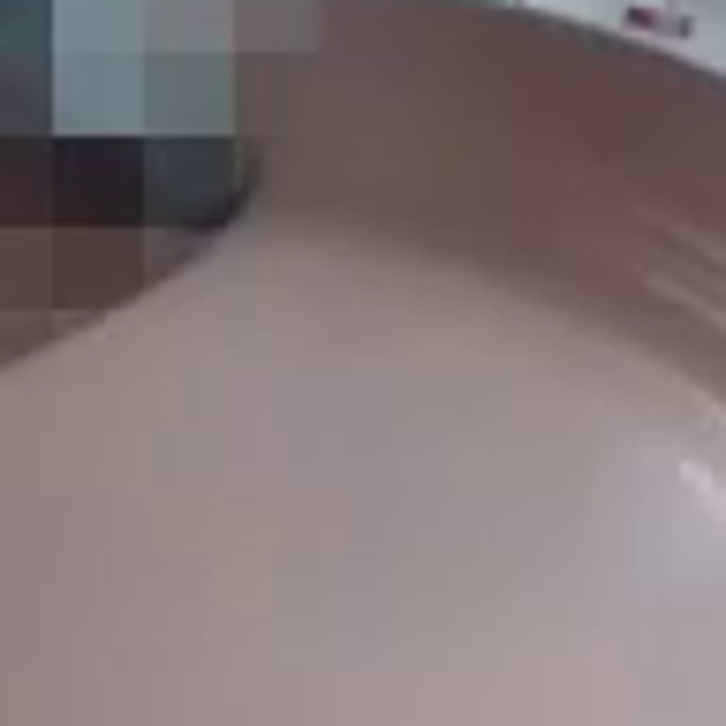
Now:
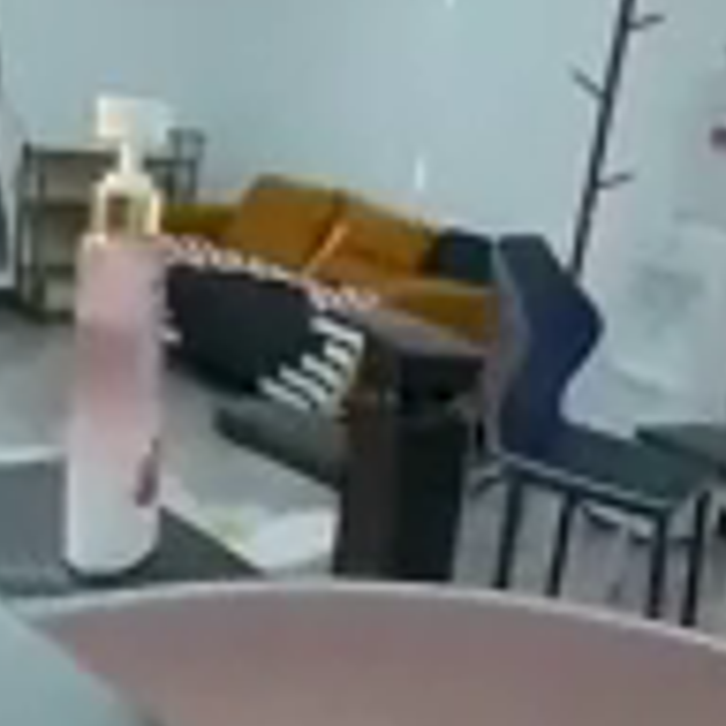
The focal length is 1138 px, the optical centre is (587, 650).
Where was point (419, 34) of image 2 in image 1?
out of view
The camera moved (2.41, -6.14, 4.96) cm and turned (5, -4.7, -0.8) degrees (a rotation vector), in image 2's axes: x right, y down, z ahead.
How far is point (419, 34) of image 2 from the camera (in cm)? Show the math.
In image 1: out of view, so can't triangulate
Depth by eye ≈ 356.3 cm
